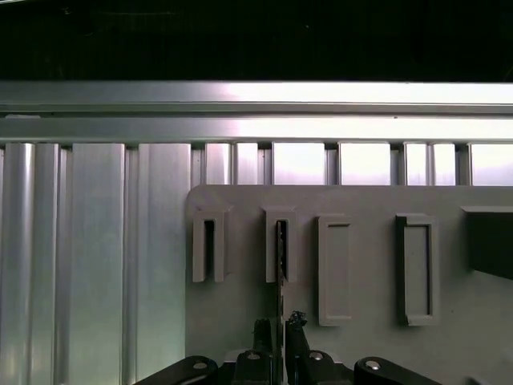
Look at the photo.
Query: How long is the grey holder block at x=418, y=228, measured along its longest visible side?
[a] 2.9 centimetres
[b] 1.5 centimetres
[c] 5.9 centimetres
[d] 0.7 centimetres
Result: c
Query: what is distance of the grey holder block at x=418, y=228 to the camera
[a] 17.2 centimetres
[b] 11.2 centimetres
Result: a
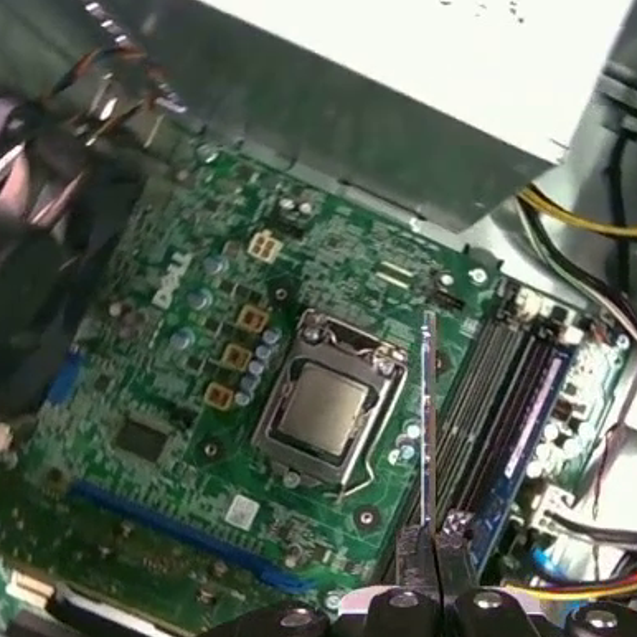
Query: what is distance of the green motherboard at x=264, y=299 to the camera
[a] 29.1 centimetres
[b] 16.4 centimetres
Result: a
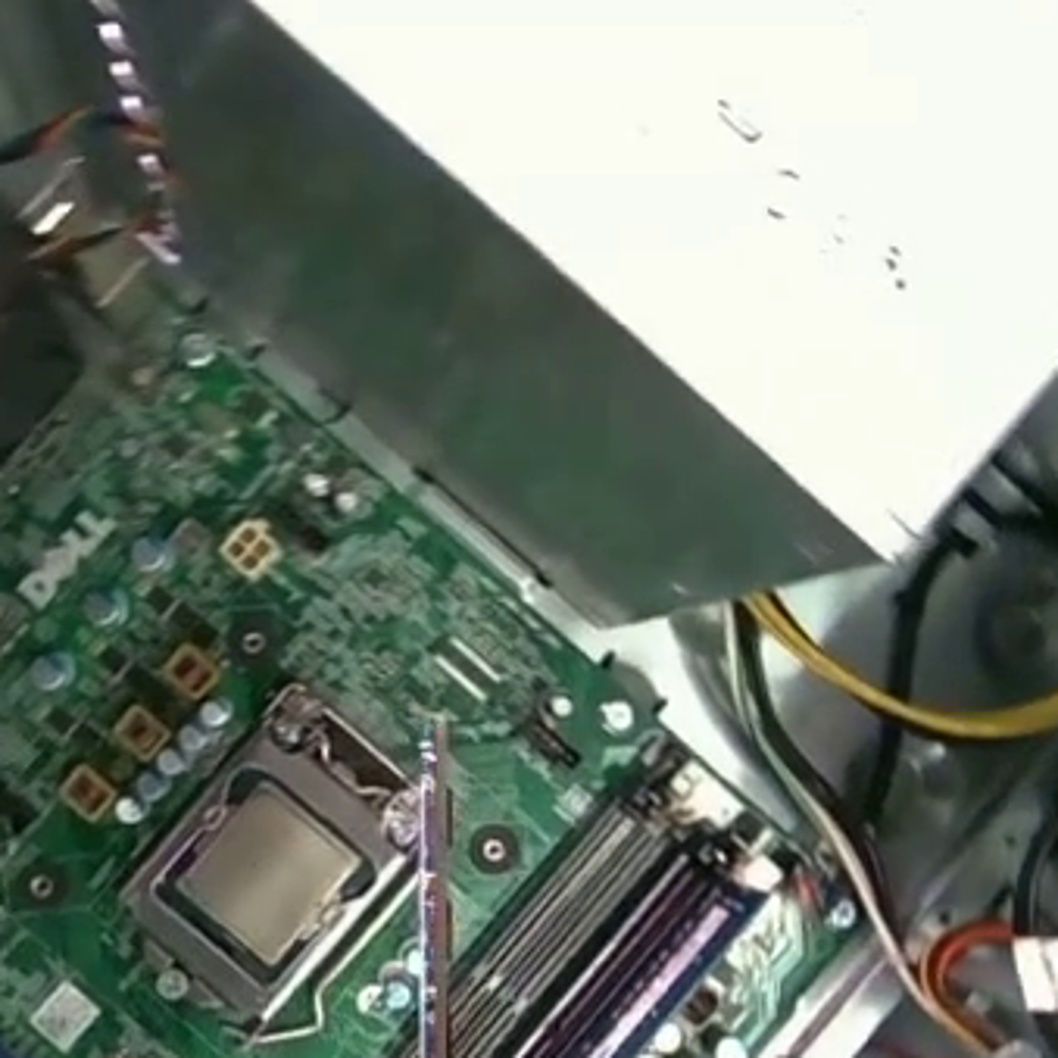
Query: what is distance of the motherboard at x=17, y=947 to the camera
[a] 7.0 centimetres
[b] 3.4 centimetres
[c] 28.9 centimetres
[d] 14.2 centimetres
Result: c
